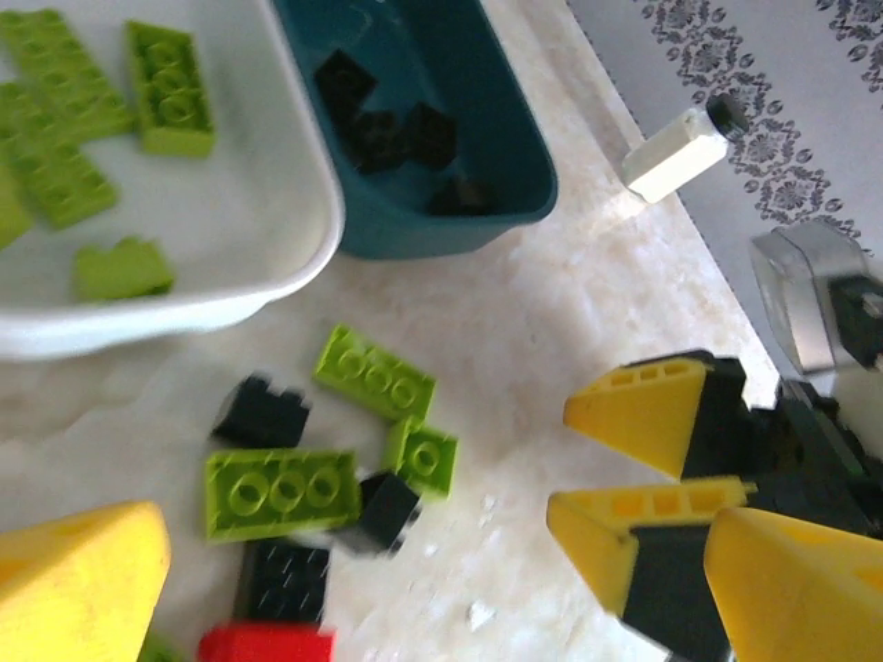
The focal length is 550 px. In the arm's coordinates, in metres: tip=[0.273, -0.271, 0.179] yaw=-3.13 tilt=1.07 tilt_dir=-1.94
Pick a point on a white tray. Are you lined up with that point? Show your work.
White tray: pixel (246, 221)
Going straight down, the gripper lands at: (200, 582)
Offset right in the picture ≈ -0.014 m, ignoring height (the point only appears right of the landing spot because of the viewpoint)
Offset up in the picture ≈ 0.169 m
Picture right, in the arm's axes = (cos(yaw), sin(yaw)) = (cos(-3.13), sin(-3.13)) = (-1.000, -0.012)
Picture up, in the arm's axes = (-sin(yaw), cos(yaw)) = (0.012, -1.000)
Move = offset right × picture right + offset up × picture up = -0.014 × (-1.000, -0.012) + 0.169 × (0.012, -1.000) = (0.016, -0.169) m
Target = tip + move = (0.273, -0.271) + (0.016, -0.169) = (0.289, -0.440) m
Distance to move = √(0.016² + (-0.169)²) = 0.170 m
Lined up (within 0.02 m)? 0.170 ≥ 0.02, so no
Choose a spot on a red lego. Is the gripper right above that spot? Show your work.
Red lego: pixel (237, 642)
Going straight down, the gripper lands at: (200, 582)
Offset right in the picture ≈ 0.009 m
Offset up in the picture ≈ -0.020 m
Picture right, in the arm's axes = (cos(yaw), sin(yaw)) = (cos(-3.13), sin(-3.13)) = (-1.000, -0.012)
Picture up, in the arm's axes = (-sin(yaw), cos(yaw)) = (0.012, -1.000)
Move = offset right × picture right + offset up × picture up = 0.009 × (-1.000, -0.012) + (-0.020) × (0.012, -1.000) = (-0.009, 0.020) m
Target = tip + move = (0.273, -0.271) + (-0.009, 0.020) = (0.264, -0.251) m
Distance to move = √((-0.009)² + 0.020²) = 0.022 m
Lined up (within 0.02 m)? 0.022 ≥ 0.02, so no
